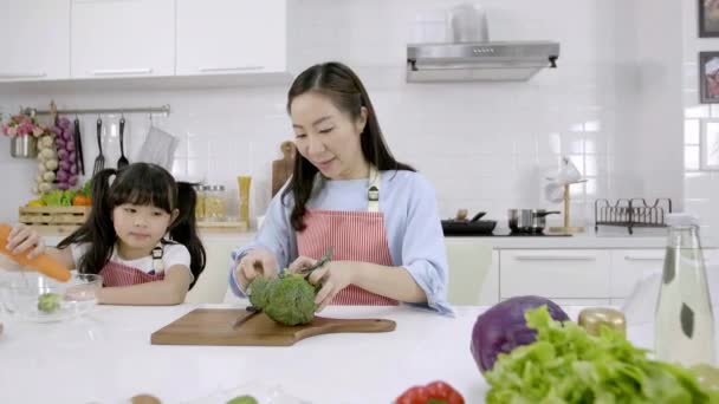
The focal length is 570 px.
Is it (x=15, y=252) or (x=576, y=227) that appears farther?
(x=576, y=227)

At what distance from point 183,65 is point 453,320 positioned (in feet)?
7.07

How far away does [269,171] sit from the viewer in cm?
306

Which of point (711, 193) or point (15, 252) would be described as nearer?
point (15, 252)

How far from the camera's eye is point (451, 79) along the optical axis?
9.62 feet

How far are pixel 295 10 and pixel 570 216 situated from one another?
1.77 meters

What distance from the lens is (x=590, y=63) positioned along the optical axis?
2.93 meters

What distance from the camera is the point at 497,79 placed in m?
2.93

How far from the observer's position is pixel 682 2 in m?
2.48

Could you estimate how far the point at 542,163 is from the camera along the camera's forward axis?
2.95 meters

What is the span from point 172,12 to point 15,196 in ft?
4.79

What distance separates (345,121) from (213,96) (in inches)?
76.4

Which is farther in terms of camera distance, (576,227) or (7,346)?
(576,227)

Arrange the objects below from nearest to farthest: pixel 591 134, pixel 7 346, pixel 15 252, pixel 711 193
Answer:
pixel 7 346, pixel 15 252, pixel 711 193, pixel 591 134

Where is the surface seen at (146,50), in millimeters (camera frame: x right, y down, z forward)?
(-1032, -734, 2752)

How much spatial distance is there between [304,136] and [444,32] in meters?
1.85

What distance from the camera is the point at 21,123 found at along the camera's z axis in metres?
3.02

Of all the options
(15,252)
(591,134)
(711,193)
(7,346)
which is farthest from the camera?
(591,134)

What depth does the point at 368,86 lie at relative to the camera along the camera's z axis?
302 centimetres

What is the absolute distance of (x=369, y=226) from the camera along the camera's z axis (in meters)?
1.39

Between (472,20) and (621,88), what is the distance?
877 millimetres

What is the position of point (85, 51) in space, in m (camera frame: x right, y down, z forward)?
(-1.34, -0.74, 2.79)

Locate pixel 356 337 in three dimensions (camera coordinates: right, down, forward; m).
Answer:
(0.00, 0.22, 0.92)
